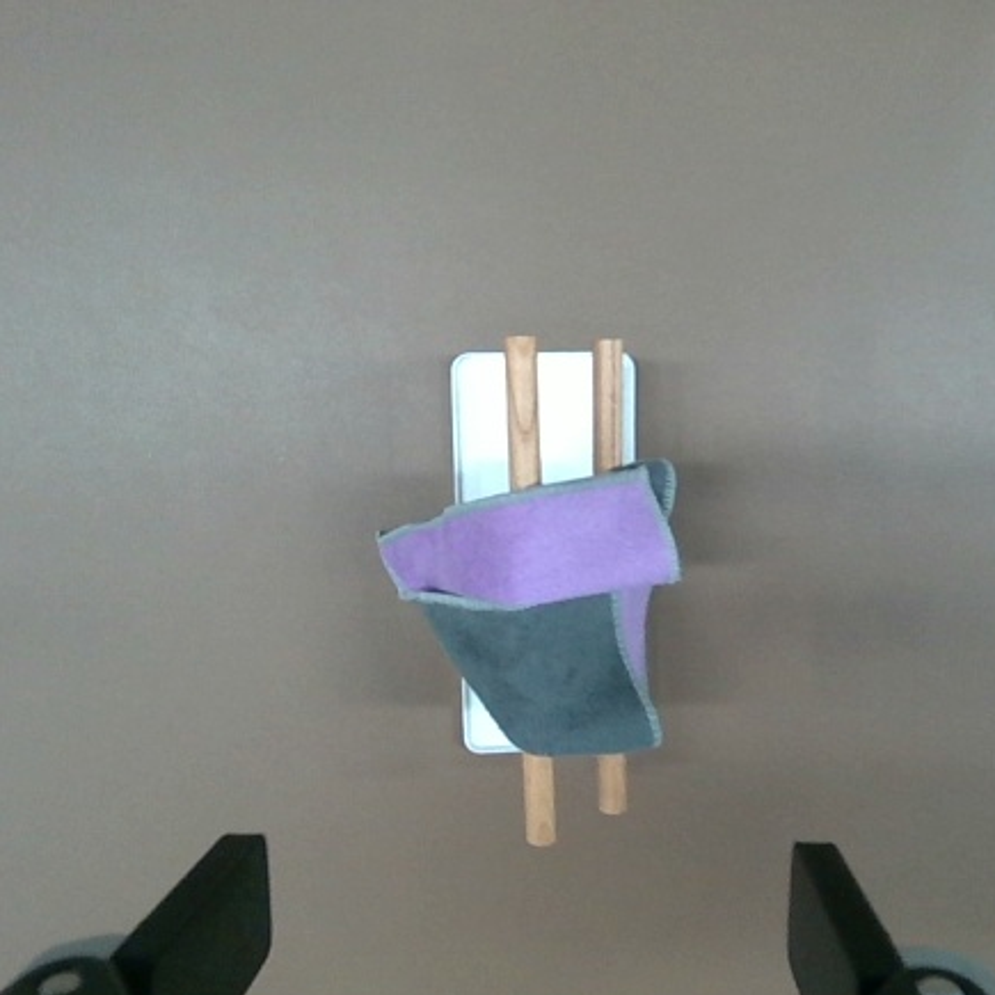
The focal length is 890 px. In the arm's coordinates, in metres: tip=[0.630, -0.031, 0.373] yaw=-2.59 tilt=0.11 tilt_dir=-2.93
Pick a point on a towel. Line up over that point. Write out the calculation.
Towel: at (536, 621)
Going straight down, the gripper lands at: (509, 629)
Offset right in the image: about 0.013 m
Offset up in the image: about 0.004 m
Image right, in the arm's axes = (cos(yaw), sin(yaw)) = (cos(-2.59), sin(-2.59)) = (-0.852, -0.524)
Image up, in the arm's axes = (-sin(yaw), cos(yaw)) = (0.524, -0.852)
Move = offset right * image right + offset up * image up = 0.013 * (-0.852, -0.524) + 0.004 * (0.524, -0.852) = (-0.009, -0.010) m
Goal = tip + move = (0.630, -0.031) + (-0.009, -0.010) = (0.621, -0.041) m
Distance to move = sqrt((-0.009)^2 + (-0.010)^2) = 0.013 m
Lined up to begin with (within 0.02 m)? 0.013 < 0.02, so yes
